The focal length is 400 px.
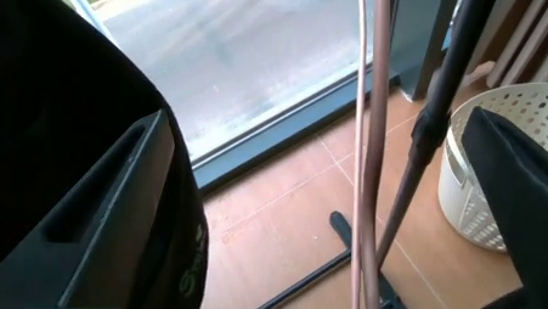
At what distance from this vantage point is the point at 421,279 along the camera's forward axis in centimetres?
106.9

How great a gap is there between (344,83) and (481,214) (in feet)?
2.140

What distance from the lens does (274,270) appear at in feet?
3.735

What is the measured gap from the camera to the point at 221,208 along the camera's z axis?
4.133 feet

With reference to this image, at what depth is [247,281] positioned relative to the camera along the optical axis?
113.8 cm

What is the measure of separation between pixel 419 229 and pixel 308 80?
59.3 centimetres

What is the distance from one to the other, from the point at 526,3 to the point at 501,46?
0.585 ft

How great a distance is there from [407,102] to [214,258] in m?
0.814

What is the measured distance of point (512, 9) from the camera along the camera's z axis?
41.44 inches

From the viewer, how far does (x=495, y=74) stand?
1260 mm

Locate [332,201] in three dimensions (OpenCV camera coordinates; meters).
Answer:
(0.178, 0.142, 1.211)

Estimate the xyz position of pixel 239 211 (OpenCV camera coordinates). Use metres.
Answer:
(-0.106, 0.175, 1.245)

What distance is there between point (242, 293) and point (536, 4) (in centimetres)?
112.3

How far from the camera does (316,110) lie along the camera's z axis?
4.330 ft

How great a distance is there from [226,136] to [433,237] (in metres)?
0.702

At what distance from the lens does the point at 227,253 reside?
118.7cm

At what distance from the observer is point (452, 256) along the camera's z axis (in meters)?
1.080

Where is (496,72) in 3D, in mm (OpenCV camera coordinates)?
(733, -271, 1254)
